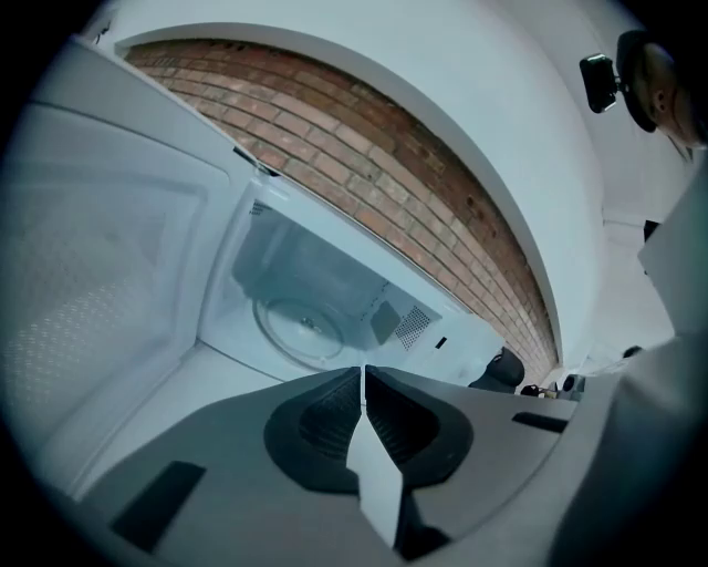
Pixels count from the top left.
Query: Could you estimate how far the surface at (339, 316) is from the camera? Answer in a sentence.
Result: The distance between the lens and the surface at (339, 316) is 43.8 centimeters.
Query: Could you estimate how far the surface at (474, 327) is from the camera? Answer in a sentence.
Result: The distance between the lens and the surface at (474, 327) is 21.5 centimeters.
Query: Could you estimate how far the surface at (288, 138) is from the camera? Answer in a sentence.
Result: The distance between the lens and the surface at (288, 138) is 38.1 centimeters.
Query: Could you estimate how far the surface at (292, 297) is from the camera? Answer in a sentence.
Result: The distance between the lens and the surface at (292, 297) is 39.0 centimeters.
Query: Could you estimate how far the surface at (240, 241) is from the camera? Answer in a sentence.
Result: The distance between the lens and the surface at (240, 241) is 15.7 centimeters.
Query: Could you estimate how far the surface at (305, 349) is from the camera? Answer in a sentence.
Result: The distance between the lens and the surface at (305, 349) is 27.7 centimeters.
